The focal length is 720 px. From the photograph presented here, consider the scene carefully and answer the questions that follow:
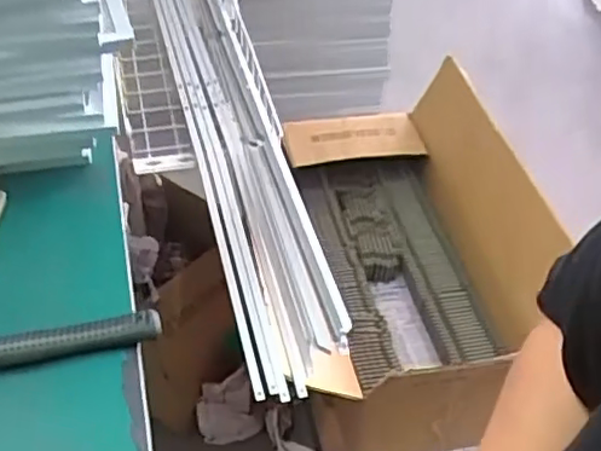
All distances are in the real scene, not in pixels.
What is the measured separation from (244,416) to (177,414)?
0.12m

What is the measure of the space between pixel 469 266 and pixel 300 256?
1.934ft

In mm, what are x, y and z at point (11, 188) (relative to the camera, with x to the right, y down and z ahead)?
(-227, -28, 572)

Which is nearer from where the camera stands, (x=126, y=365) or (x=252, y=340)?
(x=126, y=365)

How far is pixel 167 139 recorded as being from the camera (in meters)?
0.96

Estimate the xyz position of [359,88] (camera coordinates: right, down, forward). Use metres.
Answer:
(0.147, -0.332, 1.849)

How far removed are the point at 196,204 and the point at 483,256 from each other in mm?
534

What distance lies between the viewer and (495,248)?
1.33m

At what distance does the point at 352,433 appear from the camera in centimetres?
115.5

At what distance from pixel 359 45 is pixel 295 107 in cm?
21.1

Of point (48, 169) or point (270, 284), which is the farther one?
point (270, 284)

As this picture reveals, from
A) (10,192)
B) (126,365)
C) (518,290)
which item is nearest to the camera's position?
(126,365)

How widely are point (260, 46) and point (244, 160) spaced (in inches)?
31.33

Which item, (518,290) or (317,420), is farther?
(518,290)

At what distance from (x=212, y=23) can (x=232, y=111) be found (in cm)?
23.8

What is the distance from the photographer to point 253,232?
2.904ft

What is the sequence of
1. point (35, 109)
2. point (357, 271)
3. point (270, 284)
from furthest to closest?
point (357, 271), point (270, 284), point (35, 109)

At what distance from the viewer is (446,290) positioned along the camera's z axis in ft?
3.77

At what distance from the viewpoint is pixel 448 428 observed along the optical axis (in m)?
0.97

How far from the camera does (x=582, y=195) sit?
78.18 inches

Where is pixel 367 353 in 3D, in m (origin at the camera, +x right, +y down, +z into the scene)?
(0.096, 0.185, 1.015)

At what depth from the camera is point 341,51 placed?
173.2cm

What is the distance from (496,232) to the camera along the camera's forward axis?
1324 mm
